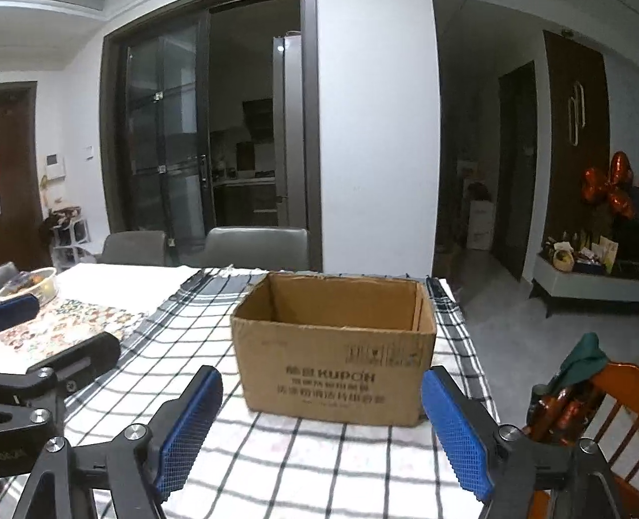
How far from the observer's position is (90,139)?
5.522 ft

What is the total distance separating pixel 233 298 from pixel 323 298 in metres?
0.348

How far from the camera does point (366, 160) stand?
4.818 ft

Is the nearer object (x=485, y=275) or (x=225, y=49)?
(x=485, y=275)

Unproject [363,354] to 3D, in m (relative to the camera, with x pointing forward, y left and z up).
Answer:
(0.318, -0.047, -0.102)

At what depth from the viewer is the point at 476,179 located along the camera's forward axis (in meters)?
3.292

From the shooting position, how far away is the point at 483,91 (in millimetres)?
2852

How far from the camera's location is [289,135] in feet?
5.470

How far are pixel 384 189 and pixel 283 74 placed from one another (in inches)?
36.75

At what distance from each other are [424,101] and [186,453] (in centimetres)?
158.8

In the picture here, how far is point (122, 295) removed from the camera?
2.507 ft

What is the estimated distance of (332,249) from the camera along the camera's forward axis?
1665mm

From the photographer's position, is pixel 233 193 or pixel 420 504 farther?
pixel 233 193

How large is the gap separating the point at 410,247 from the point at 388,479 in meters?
1.393

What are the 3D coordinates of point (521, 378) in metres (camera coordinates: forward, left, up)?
(1.332, -1.104, -0.623)

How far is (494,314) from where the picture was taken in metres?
1.977

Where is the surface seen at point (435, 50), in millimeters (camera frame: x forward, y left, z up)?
(1202, -565, 1046)

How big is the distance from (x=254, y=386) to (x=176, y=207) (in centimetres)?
181.5

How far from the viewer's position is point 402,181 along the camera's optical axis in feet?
4.821

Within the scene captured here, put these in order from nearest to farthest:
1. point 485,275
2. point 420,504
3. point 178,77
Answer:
1. point 420,504
2. point 178,77
3. point 485,275

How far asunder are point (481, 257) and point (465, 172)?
1055mm

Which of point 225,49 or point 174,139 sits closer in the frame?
point 174,139

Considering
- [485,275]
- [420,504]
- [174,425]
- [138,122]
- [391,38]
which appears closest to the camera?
[174,425]
